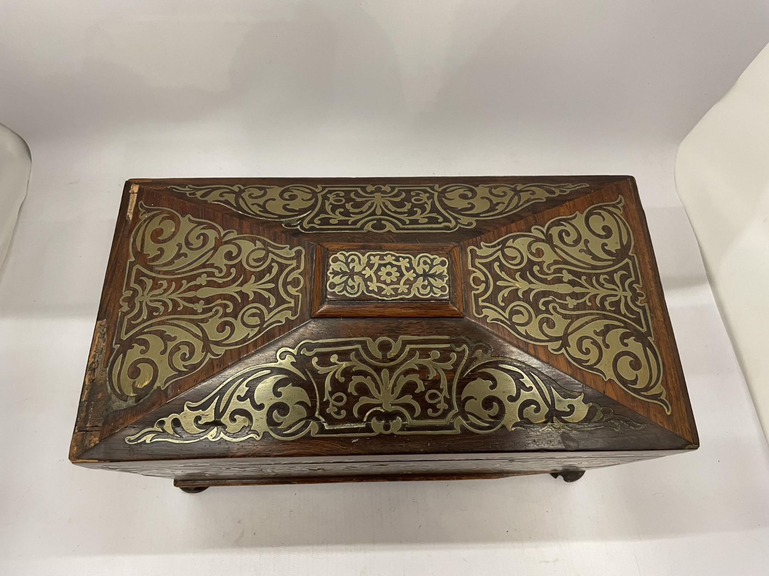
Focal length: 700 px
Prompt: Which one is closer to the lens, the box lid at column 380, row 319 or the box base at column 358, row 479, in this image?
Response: The box lid

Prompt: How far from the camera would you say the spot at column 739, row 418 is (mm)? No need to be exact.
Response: 458 mm

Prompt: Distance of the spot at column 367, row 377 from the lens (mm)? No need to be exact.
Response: 353 mm

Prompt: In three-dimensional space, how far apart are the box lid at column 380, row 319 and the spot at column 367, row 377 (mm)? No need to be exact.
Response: 33 mm

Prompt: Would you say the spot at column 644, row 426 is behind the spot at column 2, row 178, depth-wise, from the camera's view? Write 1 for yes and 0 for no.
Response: 0

